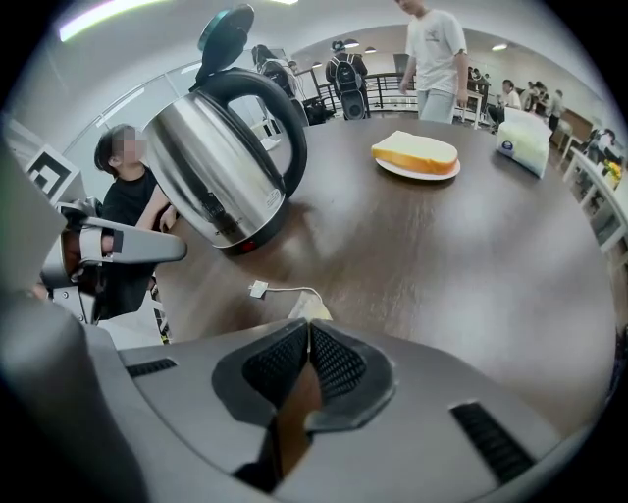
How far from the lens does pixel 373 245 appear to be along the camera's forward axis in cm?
17.2

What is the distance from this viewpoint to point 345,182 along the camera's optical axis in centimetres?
25.5

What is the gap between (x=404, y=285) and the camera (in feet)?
0.45

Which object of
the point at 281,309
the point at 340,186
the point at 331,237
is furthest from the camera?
the point at 340,186

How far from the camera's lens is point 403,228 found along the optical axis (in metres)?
0.17

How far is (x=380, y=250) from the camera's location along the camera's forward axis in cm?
16.6

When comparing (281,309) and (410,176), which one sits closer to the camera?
(281,309)

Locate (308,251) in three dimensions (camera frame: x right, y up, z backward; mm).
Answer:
(-5, -2, -197)

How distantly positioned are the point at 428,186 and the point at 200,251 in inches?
18.29

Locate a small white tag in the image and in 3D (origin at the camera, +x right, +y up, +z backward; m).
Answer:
(259, 289), at (-0.070, -0.051, -0.188)

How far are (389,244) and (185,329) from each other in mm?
340

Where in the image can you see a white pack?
(525,138)

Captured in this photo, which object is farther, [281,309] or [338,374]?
[281,309]

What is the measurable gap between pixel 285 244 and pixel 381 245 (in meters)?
0.13

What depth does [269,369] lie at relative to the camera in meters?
0.07

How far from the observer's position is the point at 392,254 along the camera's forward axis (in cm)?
15.8

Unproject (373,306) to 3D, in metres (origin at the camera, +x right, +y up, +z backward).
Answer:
(0.061, -0.055, -0.137)

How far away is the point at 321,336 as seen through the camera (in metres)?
0.09

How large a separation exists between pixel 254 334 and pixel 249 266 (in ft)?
0.51
